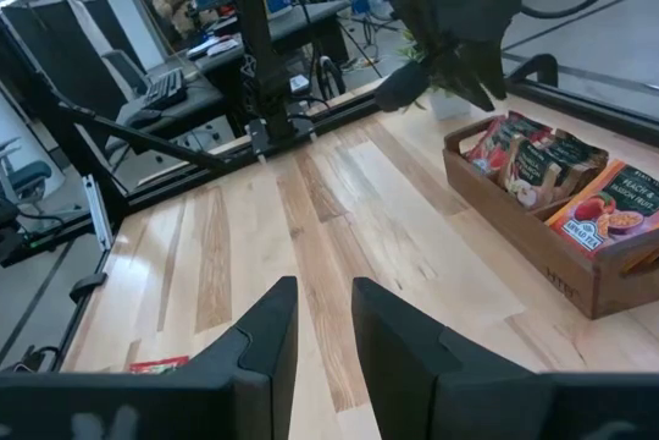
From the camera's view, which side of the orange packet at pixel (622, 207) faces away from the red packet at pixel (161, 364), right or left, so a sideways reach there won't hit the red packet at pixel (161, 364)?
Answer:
right
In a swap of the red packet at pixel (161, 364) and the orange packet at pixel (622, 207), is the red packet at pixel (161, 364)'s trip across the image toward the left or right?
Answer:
right
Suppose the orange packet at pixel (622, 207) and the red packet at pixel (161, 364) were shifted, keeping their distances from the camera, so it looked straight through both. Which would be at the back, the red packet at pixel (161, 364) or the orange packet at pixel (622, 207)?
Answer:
the red packet
